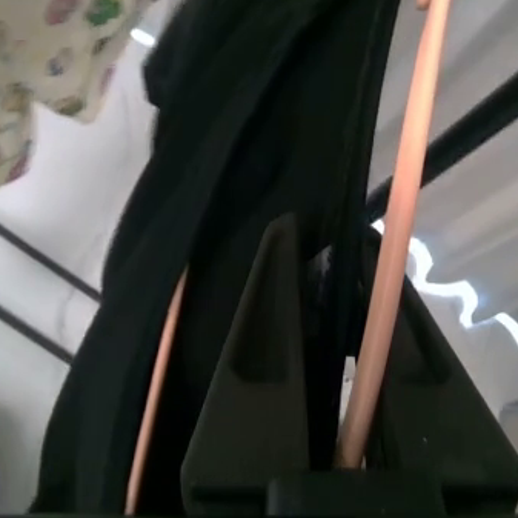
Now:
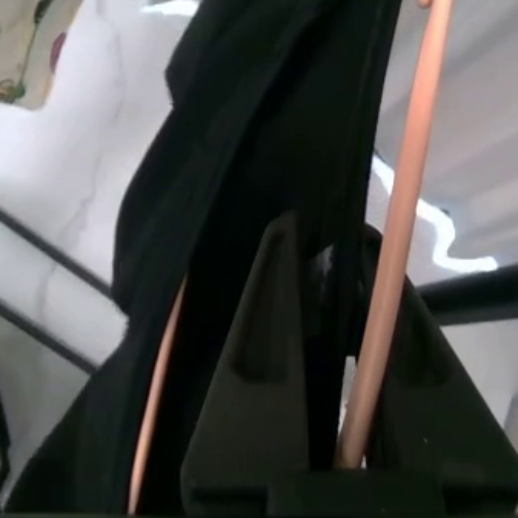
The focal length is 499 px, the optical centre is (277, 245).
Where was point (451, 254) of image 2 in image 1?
[429, 280]
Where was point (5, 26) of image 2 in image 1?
[76, 56]
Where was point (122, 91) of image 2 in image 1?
[131, 140]
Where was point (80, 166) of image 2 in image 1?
[95, 204]
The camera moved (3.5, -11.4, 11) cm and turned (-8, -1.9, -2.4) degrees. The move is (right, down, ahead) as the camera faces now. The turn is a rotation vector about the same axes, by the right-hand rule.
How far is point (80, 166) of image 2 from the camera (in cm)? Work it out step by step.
Match in image 1: (95, 204)
Lens distortion: small
Without the rotation = (95, 204) rotated by (8, 1.9, 2.4) degrees = (113, 126)
Shift in y = 126 − 166 = -40 px
Pixels from centre = 126 − 245 = -119 px
Depth = (focal length × move down − pixels from centre × move ahead) / shift = (499 × (-11.4) − (-119) × 11) / (-40) = (-5688.6 − (-1309)) / (-40) = -4379.6 / (-40) = 109.5 cm
